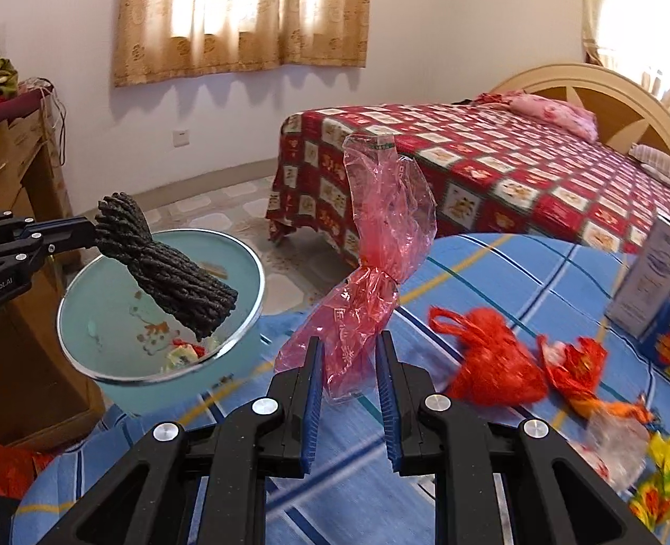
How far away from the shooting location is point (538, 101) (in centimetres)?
153.4

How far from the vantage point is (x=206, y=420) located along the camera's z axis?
0.173 m

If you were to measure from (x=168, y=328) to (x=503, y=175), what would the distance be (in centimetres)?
67.0

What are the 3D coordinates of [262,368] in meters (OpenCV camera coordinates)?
(-0.046, 0.061, 0.198)

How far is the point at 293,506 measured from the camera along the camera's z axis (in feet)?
0.436

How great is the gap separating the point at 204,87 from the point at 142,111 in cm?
35.1

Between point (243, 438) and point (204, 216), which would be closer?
point (243, 438)

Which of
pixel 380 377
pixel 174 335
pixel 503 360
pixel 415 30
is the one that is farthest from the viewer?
pixel 415 30

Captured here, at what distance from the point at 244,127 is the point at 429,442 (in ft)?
6.350

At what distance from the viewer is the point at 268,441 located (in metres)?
0.067

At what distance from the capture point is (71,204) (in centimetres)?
124.6

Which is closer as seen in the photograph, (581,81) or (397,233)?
(397,233)

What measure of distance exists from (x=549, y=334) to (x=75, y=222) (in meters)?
0.382

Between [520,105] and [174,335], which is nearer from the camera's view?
[174,335]

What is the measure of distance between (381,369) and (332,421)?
98mm

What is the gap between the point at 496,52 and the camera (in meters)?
1.932

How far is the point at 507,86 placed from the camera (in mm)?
1960

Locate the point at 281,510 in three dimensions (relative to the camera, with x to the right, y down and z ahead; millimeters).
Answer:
(-28, 120, 131)

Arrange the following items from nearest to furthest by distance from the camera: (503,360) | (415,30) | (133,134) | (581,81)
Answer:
1. (503,360)
2. (133,134)
3. (581,81)
4. (415,30)

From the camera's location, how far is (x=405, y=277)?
0.458 feet

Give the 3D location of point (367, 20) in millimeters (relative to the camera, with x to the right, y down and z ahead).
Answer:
(194, -1605, 1624)

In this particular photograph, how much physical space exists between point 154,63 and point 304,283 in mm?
1243

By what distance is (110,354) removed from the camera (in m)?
0.312
